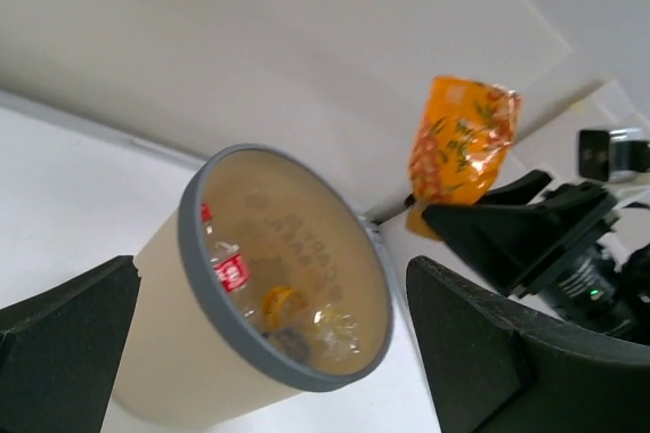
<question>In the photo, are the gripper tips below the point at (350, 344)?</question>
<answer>no</answer>
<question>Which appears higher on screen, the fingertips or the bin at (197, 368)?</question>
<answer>the fingertips</answer>
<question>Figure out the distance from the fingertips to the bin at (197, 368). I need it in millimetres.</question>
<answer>252 mm</answer>
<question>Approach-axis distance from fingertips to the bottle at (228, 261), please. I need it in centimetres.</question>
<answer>17.2 cm</answer>
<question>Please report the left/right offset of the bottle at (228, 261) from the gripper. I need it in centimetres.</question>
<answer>5.5 cm left</answer>
